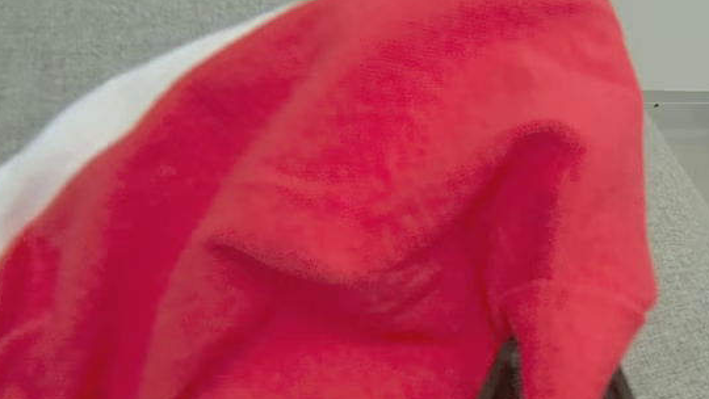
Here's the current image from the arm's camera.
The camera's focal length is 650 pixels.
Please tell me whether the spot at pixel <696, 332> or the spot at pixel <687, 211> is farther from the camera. spot at pixel <687, 211>
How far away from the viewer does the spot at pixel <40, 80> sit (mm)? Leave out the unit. 235
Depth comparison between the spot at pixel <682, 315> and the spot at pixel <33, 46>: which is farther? spot at pixel <33, 46>
